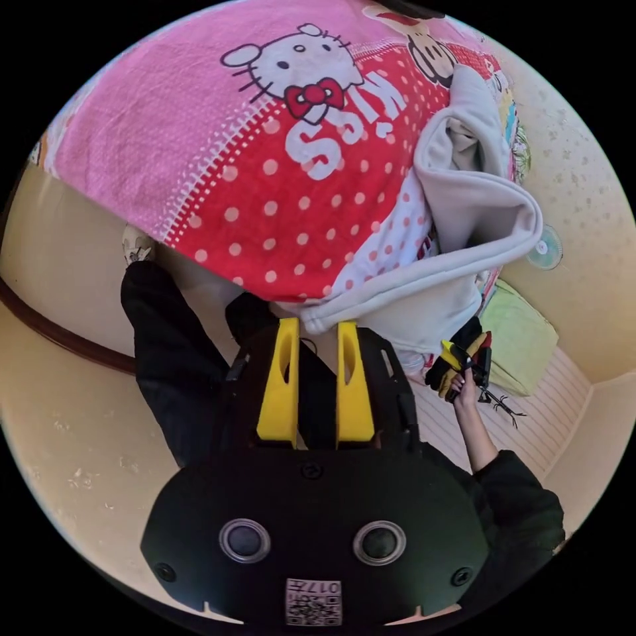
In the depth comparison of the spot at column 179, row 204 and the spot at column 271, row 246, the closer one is the spot at column 179, row 204.
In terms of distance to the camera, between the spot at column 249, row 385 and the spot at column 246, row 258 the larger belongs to the spot at column 246, row 258.
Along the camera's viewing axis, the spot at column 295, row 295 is 12.6 cm out.
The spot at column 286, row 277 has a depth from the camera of 11.7 cm.
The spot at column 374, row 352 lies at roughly 9.5 cm from the camera.
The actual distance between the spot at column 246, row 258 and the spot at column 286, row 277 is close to 2.8 cm.
